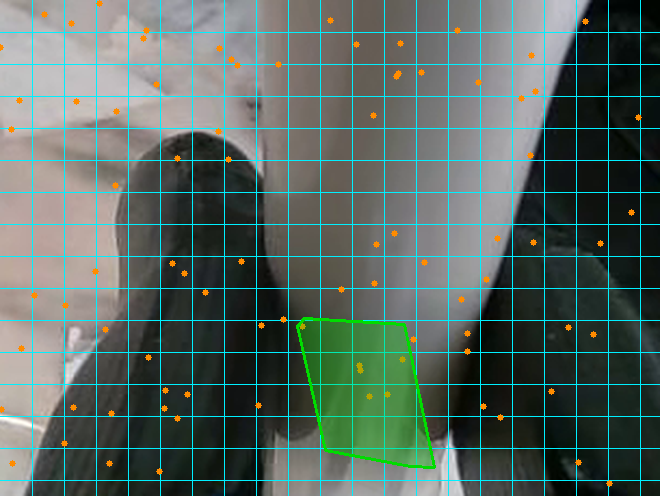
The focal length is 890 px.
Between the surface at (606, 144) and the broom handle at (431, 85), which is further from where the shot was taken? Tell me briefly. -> Probably the surface at (606, 144).
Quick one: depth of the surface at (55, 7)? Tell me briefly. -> Roughly 1.022 m.
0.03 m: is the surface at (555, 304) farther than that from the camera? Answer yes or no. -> Yes
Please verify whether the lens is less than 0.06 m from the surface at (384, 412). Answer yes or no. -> No
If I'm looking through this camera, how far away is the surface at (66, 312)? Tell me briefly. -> Its depth is about 0.847 m.
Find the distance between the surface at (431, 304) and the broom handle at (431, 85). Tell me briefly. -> roughly 0.022 m
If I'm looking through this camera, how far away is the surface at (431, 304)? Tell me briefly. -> Close to 0.075 m.
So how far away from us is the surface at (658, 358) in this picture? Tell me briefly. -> 0.070 m or so.
